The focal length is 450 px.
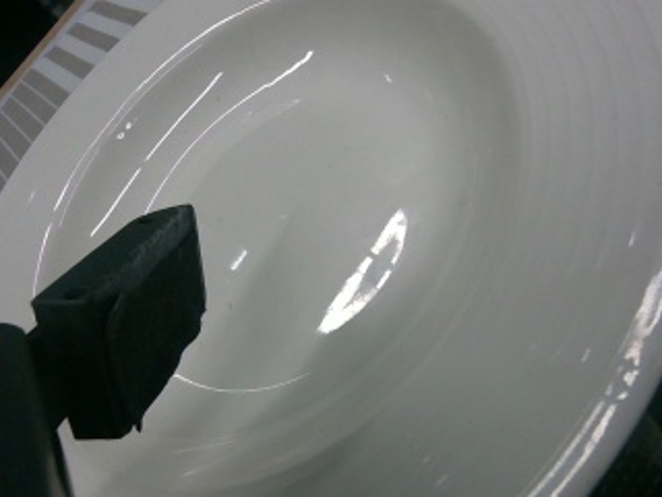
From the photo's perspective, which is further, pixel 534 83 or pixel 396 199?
pixel 396 199

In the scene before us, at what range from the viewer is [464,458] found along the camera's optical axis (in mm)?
65

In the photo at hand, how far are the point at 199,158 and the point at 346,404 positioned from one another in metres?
0.112

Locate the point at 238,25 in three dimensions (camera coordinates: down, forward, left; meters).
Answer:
(-0.082, 0.166, 0.034)

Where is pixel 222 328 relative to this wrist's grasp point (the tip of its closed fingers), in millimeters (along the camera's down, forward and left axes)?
(21, 23, 47)

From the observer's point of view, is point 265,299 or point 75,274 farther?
point 265,299

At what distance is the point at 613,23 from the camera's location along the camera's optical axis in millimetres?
83

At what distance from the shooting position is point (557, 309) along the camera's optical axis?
68 mm

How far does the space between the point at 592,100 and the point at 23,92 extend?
1.195 feet

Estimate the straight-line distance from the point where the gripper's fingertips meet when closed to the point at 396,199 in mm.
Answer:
21

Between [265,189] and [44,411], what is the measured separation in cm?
10.3

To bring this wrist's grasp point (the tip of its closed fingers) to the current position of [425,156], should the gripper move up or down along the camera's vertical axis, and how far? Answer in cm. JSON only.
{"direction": "up", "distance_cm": 2.8}

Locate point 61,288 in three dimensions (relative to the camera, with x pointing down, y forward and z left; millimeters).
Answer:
(6, 71, 41)

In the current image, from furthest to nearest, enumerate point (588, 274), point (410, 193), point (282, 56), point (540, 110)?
point (282, 56) → point (410, 193) → point (540, 110) → point (588, 274)

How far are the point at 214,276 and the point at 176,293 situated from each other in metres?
0.059

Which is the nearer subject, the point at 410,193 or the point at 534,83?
the point at 534,83

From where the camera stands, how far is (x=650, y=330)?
5.8 centimetres

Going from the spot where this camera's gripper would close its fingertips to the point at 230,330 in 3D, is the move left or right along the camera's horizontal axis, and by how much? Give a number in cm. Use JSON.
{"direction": "left", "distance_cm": 4.5}

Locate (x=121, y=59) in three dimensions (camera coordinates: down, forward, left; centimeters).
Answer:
(-7.5, 18.2, 8.3)

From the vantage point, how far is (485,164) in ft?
0.342

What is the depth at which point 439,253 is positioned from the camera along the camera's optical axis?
10.9 cm

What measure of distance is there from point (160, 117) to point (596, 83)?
0.150 m

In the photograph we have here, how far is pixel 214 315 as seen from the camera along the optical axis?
0.137 meters

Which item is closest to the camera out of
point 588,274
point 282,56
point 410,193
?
point 588,274

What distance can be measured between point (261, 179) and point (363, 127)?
39 mm

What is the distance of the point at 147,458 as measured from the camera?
10.9cm

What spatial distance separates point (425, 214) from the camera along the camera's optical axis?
0.118 m
